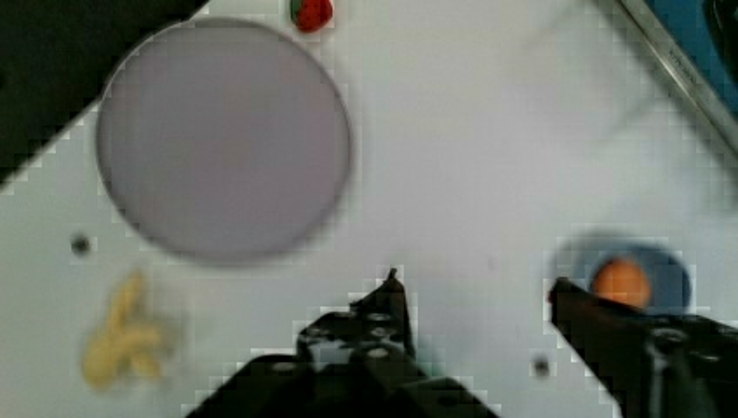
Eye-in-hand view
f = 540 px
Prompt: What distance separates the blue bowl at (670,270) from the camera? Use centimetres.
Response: 54.6

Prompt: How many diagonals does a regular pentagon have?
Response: A regular pentagon has five diagonals.

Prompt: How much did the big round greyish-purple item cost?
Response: I can't tell from a photo.

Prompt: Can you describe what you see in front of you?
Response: I see a blurry view of a white surface with a large round greyish-purple item, a yellow object, a small red object with some green, and an orange object in a small blue-grey dish, with black gripper parts at the bottom.

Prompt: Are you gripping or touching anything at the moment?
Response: I can't see anything held between my gripper's fingers, though one of them reaches over the edge of the small dish in view and may be touching it.

